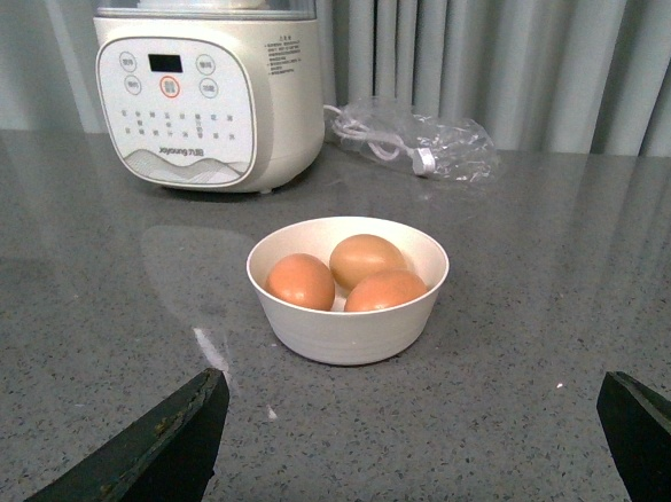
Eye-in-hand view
Please say if the bowl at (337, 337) is on the left or right of the tool.
left
Would the egg at (299, 280) remain out ahead of the end effector after it moves 300 mm forward?
no
From the tips of the fingers, how far forward along the approach axis is the bowl in mm?
about 114 mm
Operator check: the egg at (299, 280) left or right of TCP?
left
